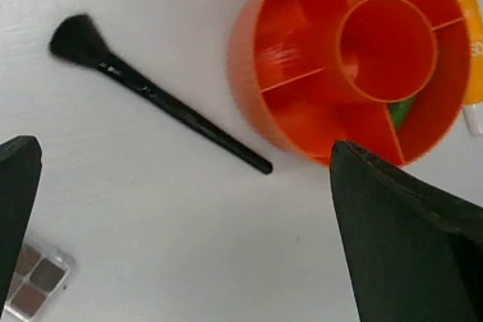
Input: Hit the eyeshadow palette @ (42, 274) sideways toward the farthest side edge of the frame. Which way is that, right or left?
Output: right
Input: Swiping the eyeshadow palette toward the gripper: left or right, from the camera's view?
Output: right
